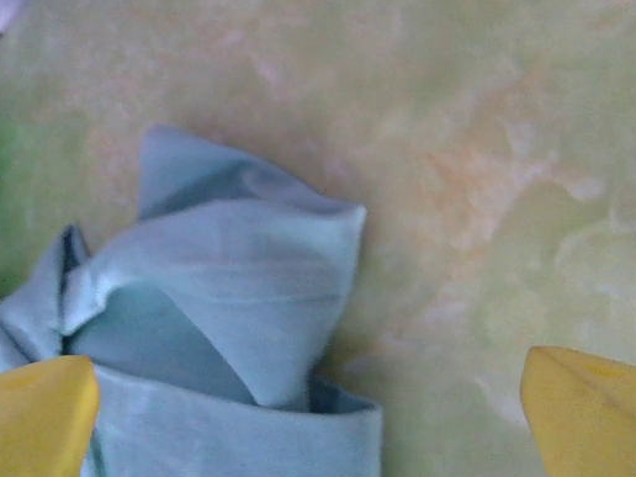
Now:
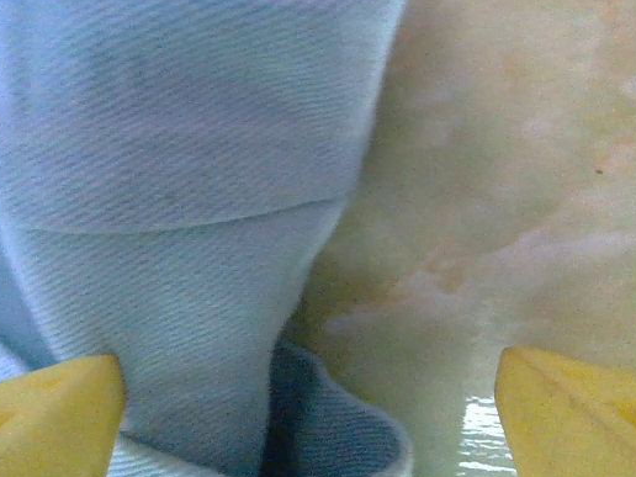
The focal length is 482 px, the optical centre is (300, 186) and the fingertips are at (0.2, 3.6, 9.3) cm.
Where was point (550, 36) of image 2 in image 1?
[425, 223]
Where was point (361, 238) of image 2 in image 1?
[357, 318]
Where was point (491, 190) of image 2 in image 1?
[410, 290]
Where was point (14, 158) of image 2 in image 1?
[219, 272]
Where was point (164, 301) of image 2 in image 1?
[274, 330]
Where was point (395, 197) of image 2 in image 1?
[370, 296]
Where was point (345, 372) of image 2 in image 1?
[354, 390]
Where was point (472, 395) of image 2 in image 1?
[414, 390]
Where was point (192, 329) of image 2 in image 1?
[285, 344]
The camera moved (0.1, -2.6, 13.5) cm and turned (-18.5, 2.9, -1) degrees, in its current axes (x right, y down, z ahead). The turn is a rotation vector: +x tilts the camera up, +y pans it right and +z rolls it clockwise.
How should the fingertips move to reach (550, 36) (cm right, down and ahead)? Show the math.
Same point in image 1: (425, 223)
Lens distortion: small
With the camera's turn undone = (425, 223) rotated by (18.5, -2.9, 1) degrees = (403, 67)
Disparity in x = 403 - 550 = -147 px
Pixels from centre = 403 - 300 = 103 px
Depth = (focal length * move right - pixels from centre * move ahead) / disparity = (482 * 0.1 - 103 * 13.5) / (-147) = (48.2 - 1390.5) / (-147) = -1342.3 / (-147) = 9.1 cm
Right of the camera = (x - centre x) * depth / focal length = (550 - 300) * 9.1 / 482 = 4.7 cm
Down from the camera = (y - centre y) * depth / focal length = (36 - 186) * 9.1 / 482 = -2.8 cm
Offset = (right, down, depth) - fingertips = (4.7, -2.8, 9.1) - (0.2, 3.6, 9.3) = (4.5, -6.4, -0.2) cm
Would closing now pinch that exact spot? no
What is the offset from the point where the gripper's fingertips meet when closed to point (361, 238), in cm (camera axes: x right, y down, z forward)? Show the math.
Same point in image 1: (357, 318)
Lens distortion: small
With the camera's turn undone = (357, 318) rotated by (18.5, -2.9, 1) degrees = (330, 160)
Disparity in y = 160 - 238 = -78 px
Pixels from centre = 160 - 186 = -26 px
Depth = (focal length * move down - pixels from centre * move ahead) / disparity = (482 * (-2.6) - (-26) * 13.5) / (-78) = (-1253.2 - (-351)) / (-78) = -902.2 / (-78) = 11.6 cm
Right of the camera = (x - centre x) * depth / focal length = (361 - 300) * 11.6 / 482 = 1.5 cm
Down from the camera = (y - centre y) * depth / focal length = (238 - 186) * 11.6 / 482 = 1.3 cm
Offset = (right, down, depth) - fingertips = (1.5, 1.3, 11.6) - (0.2, 3.6, 9.3) = (1.3, -2.3, 2.3) cm
Would closing now pinch that exact spot? no
